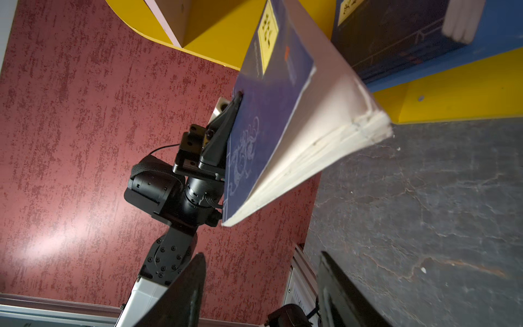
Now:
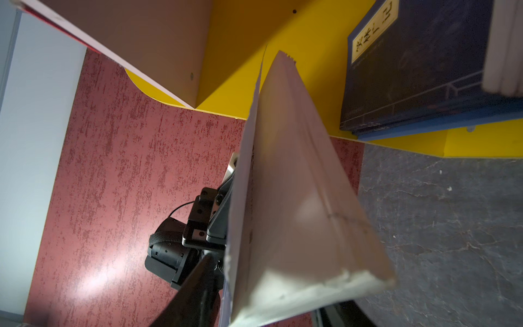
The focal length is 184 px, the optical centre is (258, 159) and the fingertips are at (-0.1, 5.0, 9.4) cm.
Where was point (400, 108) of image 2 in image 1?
[377, 59]
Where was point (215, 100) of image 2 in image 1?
[205, 42]
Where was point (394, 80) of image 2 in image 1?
[375, 35]
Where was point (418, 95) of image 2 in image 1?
[394, 44]
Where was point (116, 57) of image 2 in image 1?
out of view
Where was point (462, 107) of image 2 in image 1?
[424, 56]
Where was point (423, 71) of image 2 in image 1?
[400, 23]
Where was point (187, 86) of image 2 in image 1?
[178, 15]
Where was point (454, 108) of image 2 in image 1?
[418, 56]
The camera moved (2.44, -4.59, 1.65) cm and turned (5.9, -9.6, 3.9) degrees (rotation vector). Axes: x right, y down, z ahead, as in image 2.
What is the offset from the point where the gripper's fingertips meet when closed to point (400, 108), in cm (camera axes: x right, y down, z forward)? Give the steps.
In image 1: (377, 59)
Lens distortion: small
Without the rotation = (377, 59) rotated by (-5.9, 9.6, -3.9) degrees = (410, 62)
Disparity in y = 62 − 108 = -46 px
Pixels from centre = 62 − 159 = -97 px
Depth = (focal length × move down − pixels from centre × move ahead) / disparity = (184 × (-4.59) − (-97) × 1.65) / (-46) = (-844.56 − (-160.05)) / (-46) = -684.51 / (-46) = 14.9 cm
Right of the camera ≈ 11.6 cm
Down from the camera ≈ -3.9 cm
From the fingertips = (right, down, depth) − fingertips = (11.6, -3.9, 14.9) − (-0.1, 5.0, 9.4) = (11.7, -8.9, 5.5) cm
Would closing now pinch that exact spot? no
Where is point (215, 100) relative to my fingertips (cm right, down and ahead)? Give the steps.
In image 1: (205, 42)
Lens distortion: small, but non-square pixels can throw off triangulation
Estimated depth ≈ 28.5 cm
Right of the camera ≈ -6.6 cm
Down from the camera ≈ -8.6 cm
From the fingertips = (right, down, depth) − fingertips = (-6.6, -8.6, 28.5) − (-0.1, 5.0, 9.4) = (-6.5, -13.6, 19.1) cm
Would closing now pinch that exact spot? no
